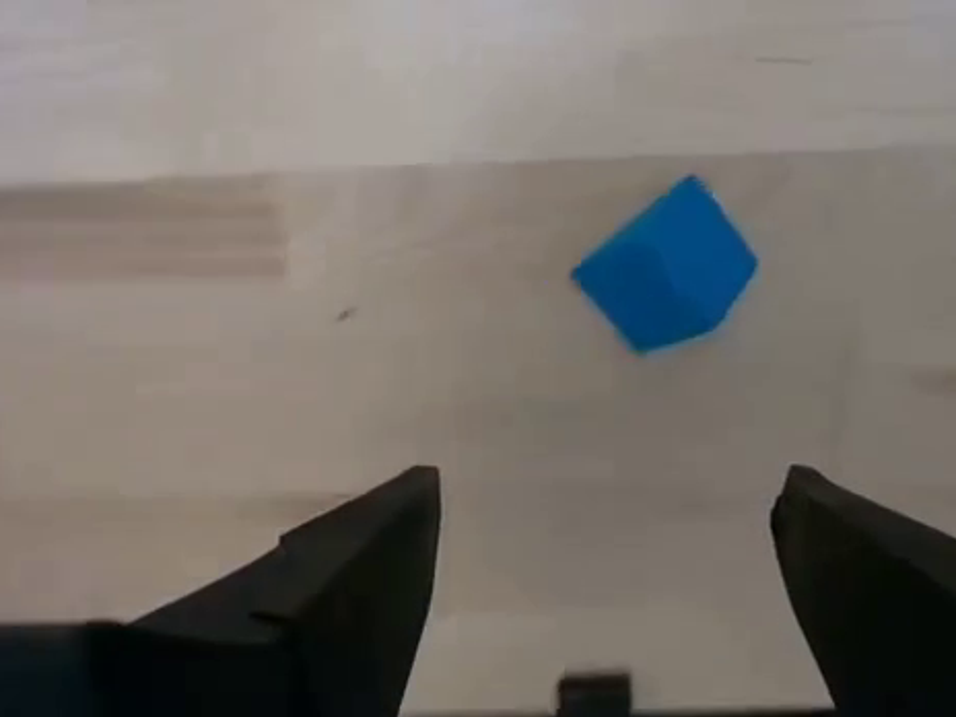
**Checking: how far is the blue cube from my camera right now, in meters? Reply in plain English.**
Estimated at 0.170 m.

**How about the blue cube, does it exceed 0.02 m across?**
yes

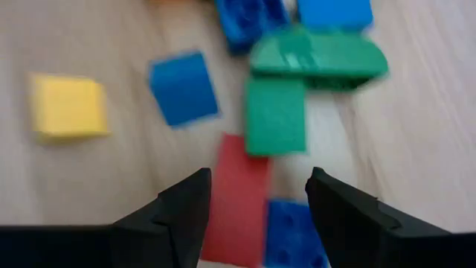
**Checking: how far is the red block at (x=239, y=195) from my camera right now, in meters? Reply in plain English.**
Estimated at 0.112 m.

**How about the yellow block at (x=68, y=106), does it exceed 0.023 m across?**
yes

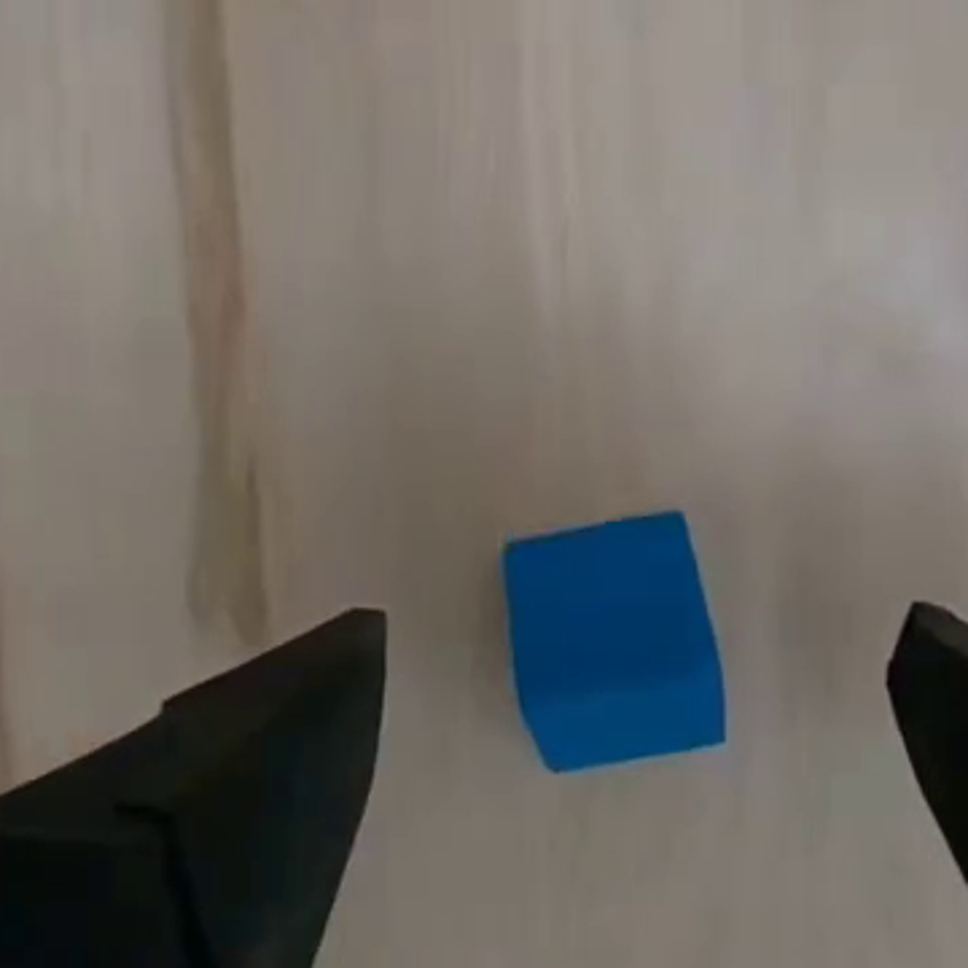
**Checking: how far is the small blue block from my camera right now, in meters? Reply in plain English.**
Estimated at 0.128 m.

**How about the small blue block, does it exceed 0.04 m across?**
no

